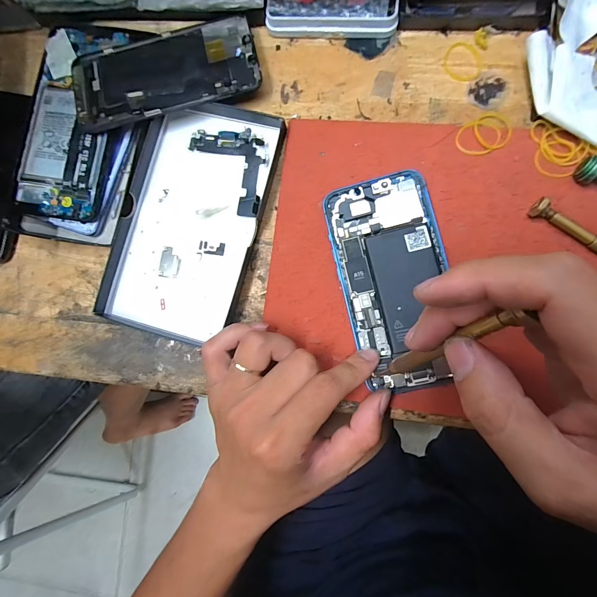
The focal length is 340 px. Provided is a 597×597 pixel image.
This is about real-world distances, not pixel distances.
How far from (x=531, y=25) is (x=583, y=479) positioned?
0.972ft

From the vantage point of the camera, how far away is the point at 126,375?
0.26 meters

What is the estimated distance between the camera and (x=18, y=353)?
26.9 cm

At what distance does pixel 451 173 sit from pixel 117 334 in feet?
0.91

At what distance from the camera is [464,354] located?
14.2 cm

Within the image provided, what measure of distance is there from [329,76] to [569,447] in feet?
0.91

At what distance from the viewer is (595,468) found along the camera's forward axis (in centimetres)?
11.6

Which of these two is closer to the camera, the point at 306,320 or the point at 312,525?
the point at 306,320

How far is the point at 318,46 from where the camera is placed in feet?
0.87

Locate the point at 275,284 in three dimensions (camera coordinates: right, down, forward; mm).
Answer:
(-17, -11, 250)

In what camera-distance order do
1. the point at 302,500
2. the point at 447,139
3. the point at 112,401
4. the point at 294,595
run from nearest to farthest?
the point at 302,500 < the point at 447,139 < the point at 294,595 < the point at 112,401

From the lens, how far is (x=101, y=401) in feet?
2.37

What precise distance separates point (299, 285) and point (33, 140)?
0.23 metres

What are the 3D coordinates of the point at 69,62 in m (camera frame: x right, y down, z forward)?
(-0.178, -0.183, 0.262)

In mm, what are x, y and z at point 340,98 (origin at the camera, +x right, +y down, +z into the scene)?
(32, -154, 259)

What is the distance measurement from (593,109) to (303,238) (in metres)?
0.21

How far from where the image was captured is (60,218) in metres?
0.26

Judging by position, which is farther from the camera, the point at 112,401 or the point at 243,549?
the point at 112,401

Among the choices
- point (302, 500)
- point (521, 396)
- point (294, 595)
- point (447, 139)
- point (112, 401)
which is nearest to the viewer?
point (521, 396)

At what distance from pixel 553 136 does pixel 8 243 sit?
41.9cm

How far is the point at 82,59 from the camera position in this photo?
0.26 metres

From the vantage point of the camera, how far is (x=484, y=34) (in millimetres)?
244

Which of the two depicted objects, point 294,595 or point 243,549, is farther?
point 294,595
